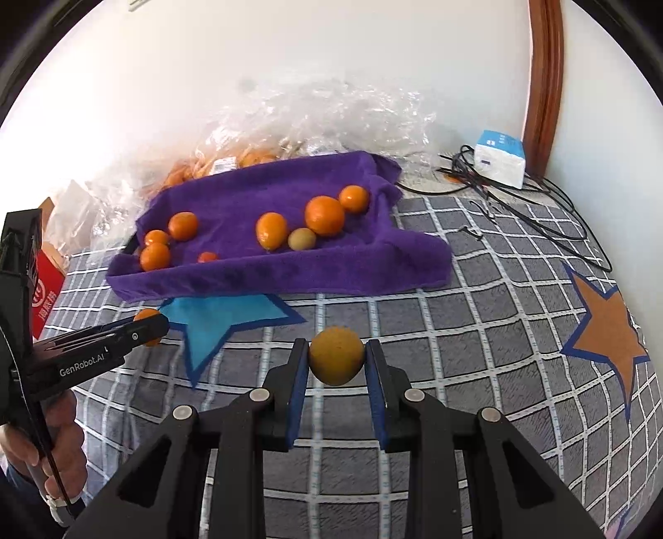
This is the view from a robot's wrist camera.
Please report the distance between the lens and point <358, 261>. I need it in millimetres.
201 millimetres
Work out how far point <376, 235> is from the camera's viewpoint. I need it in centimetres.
22.8 centimetres
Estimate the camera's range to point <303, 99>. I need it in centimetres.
35.9 centimetres
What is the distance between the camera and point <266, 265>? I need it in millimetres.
205 millimetres
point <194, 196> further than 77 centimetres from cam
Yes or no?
No
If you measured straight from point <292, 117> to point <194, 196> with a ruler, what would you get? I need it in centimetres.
21.3 centimetres
